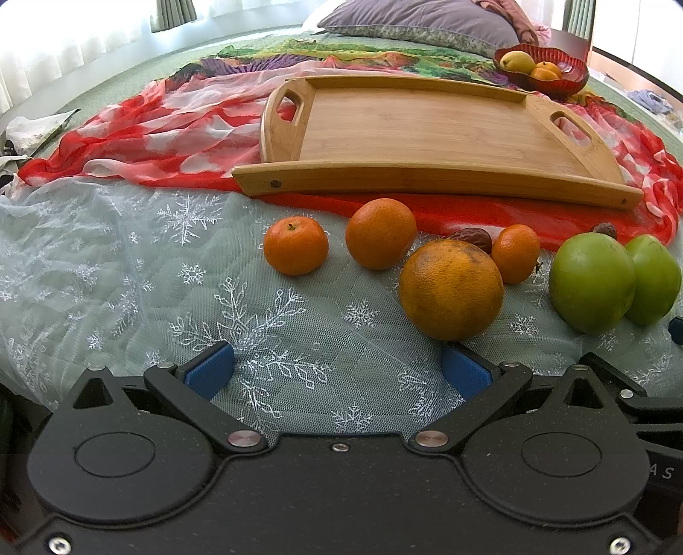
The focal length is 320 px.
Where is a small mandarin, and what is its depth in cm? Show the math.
Pixel: (296, 244)
Edge pixels: (263, 251), (328, 240)
Span in pixels = sqrt((328 - 263)**2 + (251 - 240)**2) = 66 px
Physical span ~ 3.5 cm
Depth = focal length * physical span / span in pixels = 320 * 3.5 / 66 = 17.0 cm
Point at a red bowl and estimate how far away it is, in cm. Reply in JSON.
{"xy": [572, 73], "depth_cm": 43.5}
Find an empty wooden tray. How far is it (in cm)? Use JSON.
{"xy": [427, 128], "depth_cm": 28.7}
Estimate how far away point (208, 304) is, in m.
0.16
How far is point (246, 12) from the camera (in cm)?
123.0
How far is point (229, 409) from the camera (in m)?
0.12
